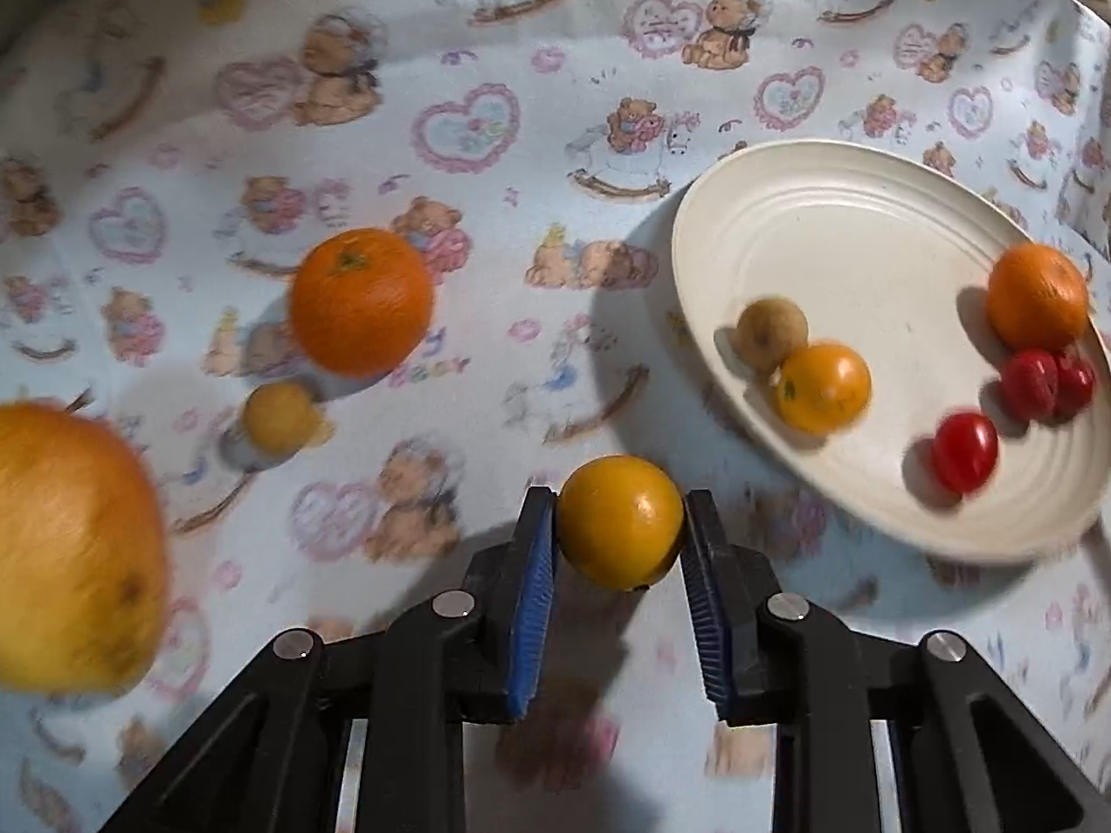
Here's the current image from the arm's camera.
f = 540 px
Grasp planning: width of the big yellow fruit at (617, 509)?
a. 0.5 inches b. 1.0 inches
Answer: b.
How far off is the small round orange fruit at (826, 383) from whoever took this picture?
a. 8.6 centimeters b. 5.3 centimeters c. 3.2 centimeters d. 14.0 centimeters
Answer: d.
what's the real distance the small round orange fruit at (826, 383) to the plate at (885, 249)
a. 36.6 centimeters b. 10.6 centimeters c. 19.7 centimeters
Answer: b.
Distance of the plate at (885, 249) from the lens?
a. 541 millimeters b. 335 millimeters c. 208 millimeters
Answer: c.
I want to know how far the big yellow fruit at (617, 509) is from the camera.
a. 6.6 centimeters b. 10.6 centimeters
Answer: b.
